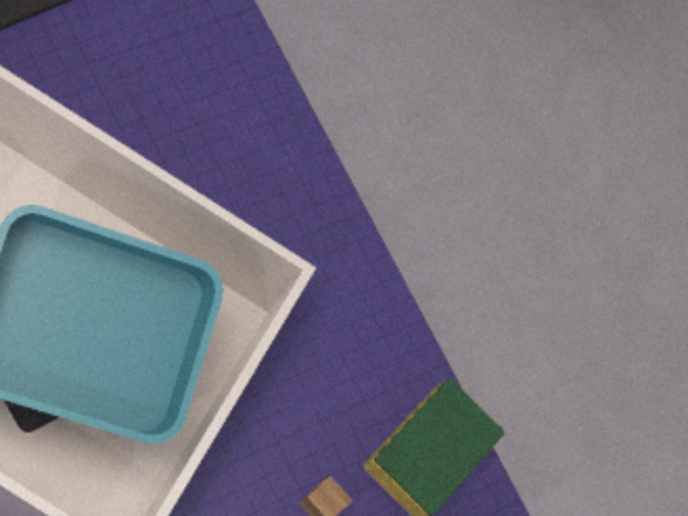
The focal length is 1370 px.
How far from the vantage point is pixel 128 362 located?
110.7cm

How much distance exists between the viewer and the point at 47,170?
1248 millimetres

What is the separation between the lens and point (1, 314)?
3.539 feet

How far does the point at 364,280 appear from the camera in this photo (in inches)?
51.84

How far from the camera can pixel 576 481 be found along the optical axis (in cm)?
208.2

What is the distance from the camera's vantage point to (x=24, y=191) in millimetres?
1237

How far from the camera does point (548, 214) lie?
2233 millimetres

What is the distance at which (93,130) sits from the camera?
1151 mm
